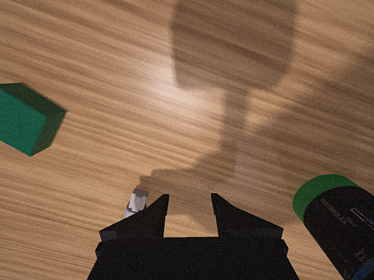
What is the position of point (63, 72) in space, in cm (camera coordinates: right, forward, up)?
(-8.0, 11.0, 4.3)

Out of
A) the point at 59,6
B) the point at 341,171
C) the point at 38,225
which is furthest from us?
the point at 38,225

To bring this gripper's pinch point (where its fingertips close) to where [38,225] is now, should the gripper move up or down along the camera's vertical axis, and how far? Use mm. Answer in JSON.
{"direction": "down", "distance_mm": 36}

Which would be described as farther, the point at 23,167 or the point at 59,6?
the point at 23,167

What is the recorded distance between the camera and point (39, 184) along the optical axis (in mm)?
143

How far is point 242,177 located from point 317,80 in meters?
0.082

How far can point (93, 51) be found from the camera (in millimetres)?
106

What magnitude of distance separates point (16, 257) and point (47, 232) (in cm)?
5.6

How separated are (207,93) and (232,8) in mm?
48

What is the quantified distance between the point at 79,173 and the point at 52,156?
24 mm

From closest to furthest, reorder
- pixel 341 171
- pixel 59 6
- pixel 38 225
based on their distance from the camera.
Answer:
pixel 59 6 < pixel 341 171 < pixel 38 225

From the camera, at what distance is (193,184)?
0.139 m

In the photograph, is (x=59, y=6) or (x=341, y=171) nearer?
(x=59, y=6)

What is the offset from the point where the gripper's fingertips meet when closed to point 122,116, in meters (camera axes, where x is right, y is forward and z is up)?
(-0.048, -0.017, 0.060)

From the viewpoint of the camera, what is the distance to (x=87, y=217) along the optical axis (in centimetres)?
15.5

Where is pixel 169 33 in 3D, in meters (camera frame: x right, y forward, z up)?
(-0.010, 0.101, 0.062)

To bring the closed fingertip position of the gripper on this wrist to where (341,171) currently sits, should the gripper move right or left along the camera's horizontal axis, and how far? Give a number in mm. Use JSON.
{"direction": "right", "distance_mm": 116}

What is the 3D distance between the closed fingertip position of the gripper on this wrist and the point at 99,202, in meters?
0.080

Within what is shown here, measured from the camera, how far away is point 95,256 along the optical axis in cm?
17.4

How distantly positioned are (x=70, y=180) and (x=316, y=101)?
0.192 m

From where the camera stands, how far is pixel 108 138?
0.126m

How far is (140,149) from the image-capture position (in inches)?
5.07

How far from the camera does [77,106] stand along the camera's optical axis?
0.118 m

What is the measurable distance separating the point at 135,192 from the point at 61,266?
0.139m

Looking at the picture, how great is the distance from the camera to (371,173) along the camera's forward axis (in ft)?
0.431

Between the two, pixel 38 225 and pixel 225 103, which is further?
pixel 38 225

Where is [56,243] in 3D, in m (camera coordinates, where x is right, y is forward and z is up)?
(-0.127, 0.169, -0.101)
